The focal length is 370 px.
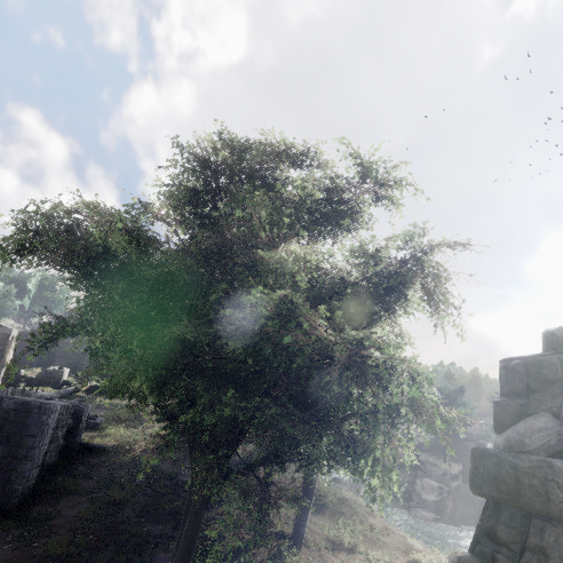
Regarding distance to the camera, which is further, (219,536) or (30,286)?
(30,286)

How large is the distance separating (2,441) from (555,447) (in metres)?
13.8

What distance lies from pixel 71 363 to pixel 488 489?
142 feet

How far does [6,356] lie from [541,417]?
3252 centimetres

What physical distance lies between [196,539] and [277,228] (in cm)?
608

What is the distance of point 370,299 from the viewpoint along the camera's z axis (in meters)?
7.69

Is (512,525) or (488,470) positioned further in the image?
(488,470)

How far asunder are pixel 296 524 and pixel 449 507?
3950 centimetres

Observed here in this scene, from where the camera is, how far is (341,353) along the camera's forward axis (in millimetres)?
3332

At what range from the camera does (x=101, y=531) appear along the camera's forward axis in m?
9.90

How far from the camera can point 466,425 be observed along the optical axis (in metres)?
57.1

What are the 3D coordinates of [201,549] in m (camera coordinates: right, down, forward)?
(-2.13, 7.30, 9.48)

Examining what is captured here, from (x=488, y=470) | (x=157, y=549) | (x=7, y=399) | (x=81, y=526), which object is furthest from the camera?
(x=7, y=399)

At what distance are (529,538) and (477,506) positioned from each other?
47.3 m

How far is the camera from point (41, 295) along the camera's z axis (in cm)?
6976

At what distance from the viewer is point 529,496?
231 centimetres

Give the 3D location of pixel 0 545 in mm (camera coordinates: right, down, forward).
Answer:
(-6862, 6527, 8966)

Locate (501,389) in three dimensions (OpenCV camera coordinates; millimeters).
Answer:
(2232, 1103, 3461)

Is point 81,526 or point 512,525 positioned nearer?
point 512,525

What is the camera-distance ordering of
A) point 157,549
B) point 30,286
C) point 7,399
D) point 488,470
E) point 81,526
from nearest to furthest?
1. point 488,470
2. point 157,549
3. point 81,526
4. point 7,399
5. point 30,286

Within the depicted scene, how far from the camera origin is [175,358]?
5.32 m

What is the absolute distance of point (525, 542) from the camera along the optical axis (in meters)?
2.25

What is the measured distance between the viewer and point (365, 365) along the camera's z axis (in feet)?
10.4
